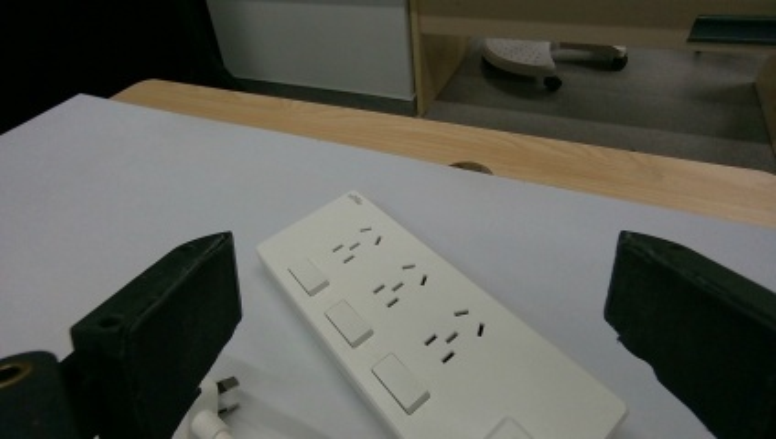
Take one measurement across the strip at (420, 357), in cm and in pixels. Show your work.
Actual size ≈ 8.4 cm
Edge pixels: (379, 410), (476, 287)
Apparent size = √((476 - 379)² + (410 - 287)²) = 157 px
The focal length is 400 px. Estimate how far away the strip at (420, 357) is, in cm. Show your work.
Depth = focal length × actual size / apparent size = 400 × 8.4 / 157 = 21.4 cm
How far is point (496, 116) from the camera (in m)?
1.529
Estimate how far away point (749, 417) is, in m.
0.063
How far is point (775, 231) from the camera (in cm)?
25.7
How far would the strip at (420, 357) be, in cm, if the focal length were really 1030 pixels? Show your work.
Depth = focal length × actual size / apparent size = 1030 × 8.4 / 157 = 55.1 cm
